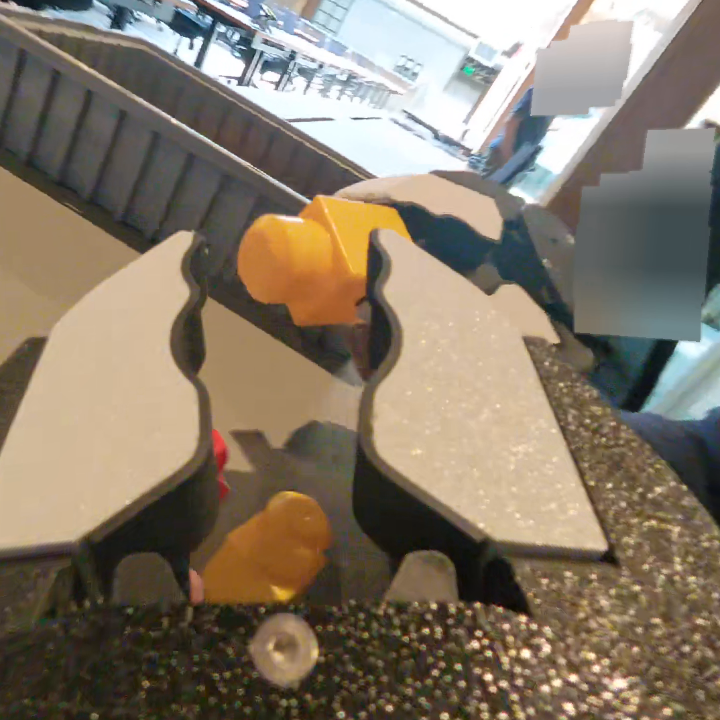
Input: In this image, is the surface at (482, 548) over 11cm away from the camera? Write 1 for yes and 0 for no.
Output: 0
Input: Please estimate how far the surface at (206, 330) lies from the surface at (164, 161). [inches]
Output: 5.6in.
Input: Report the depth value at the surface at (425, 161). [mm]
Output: 2060mm.
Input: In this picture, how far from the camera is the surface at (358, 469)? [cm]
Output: 7.9cm.
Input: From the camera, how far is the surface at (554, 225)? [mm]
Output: 269mm.
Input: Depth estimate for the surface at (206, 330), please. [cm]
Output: 37.4cm.
